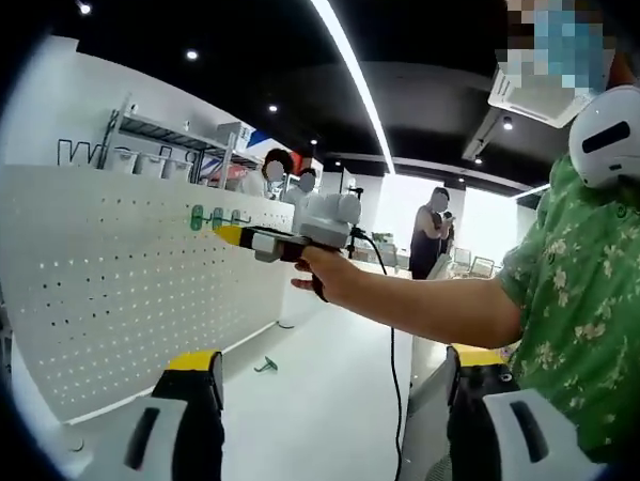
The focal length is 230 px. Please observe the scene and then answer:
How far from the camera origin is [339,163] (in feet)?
20.452

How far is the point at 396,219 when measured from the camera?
5.761 metres

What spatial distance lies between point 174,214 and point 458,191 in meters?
6.390

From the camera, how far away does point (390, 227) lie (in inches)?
228.37

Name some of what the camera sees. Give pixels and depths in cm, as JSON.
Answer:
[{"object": "dark hook", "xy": [266, 366], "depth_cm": 44.5}]

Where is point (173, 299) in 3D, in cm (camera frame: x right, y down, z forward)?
(-25.8, 10.1, 32.6)

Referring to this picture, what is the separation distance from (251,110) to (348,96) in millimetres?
1647

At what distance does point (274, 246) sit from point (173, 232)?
0.596ft

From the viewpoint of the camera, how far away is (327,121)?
3.923 meters

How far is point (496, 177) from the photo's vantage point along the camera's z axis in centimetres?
389.0

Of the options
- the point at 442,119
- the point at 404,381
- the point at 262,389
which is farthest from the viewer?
the point at 442,119

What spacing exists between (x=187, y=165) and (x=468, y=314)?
2535 mm

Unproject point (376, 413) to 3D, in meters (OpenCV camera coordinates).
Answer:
(0.105, 0.333, 0.333)

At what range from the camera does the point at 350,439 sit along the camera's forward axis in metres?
0.264

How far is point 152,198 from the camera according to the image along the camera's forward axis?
26.4 centimetres

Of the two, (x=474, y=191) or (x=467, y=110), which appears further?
(x=474, y=191)

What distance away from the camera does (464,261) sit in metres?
4.335

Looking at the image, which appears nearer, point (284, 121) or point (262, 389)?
point (262, 389)
